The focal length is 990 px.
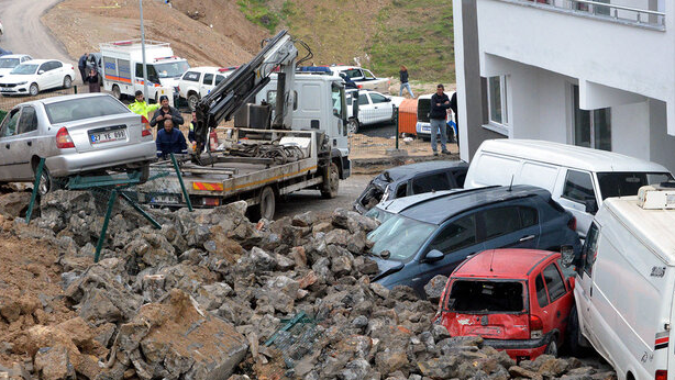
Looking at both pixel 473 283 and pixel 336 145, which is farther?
pixel 336 145

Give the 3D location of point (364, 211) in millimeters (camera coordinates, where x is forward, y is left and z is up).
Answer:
(16824, -456, -363)

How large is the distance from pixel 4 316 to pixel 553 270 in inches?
251

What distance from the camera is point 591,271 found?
1132 cm

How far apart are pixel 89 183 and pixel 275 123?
6895 millimetres

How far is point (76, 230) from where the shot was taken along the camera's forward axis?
14303mm

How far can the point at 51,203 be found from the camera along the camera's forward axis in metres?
14.5

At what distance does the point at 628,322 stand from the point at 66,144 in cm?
878

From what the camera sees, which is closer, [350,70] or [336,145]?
[336,145]

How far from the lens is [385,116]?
35.4 m

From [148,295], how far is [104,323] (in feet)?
4.55

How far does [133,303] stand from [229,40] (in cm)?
5119

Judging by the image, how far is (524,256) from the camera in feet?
39.7

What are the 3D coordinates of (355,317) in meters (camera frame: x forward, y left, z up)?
(11.63, -0.21, -1.50)

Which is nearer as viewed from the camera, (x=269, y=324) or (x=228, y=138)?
(x=269, y=324)

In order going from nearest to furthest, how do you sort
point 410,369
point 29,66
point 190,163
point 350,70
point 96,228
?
point 410,369, point 96,228, point 190,163, point 29,66, point 350,70

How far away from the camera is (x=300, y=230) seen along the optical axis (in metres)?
15.5

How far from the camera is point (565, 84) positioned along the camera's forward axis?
21321 mm

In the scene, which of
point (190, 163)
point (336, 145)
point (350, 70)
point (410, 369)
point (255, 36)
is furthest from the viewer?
point (255, 36)

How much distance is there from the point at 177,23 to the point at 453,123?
102 ft

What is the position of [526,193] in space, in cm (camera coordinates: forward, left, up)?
(1459, -277, -6)

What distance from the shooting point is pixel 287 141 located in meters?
20.1

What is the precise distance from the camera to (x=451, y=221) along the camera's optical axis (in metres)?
13.6
